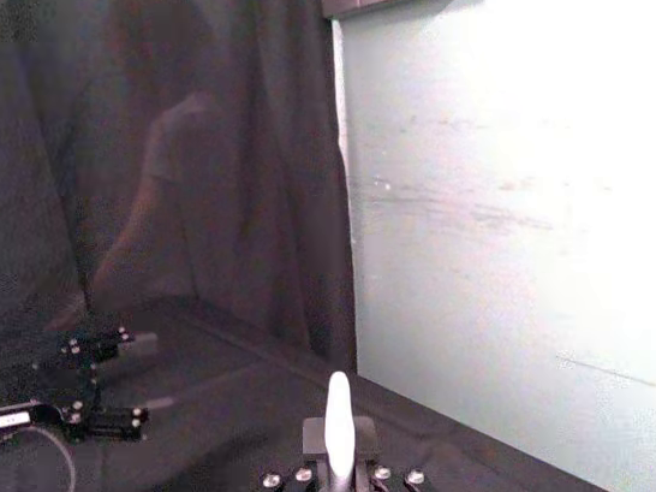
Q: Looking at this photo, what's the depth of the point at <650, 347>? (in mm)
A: approx. 611 millimetres
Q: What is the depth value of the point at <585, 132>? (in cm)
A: approx. 60.9 centimetres
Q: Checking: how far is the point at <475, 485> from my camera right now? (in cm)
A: approx. 40.3 centimetres
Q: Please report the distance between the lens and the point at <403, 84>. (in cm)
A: approx. 77.6 centimetres
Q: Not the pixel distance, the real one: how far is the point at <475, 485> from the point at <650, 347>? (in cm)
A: approx. 36.0 centimetres
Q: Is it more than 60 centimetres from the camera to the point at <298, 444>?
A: no
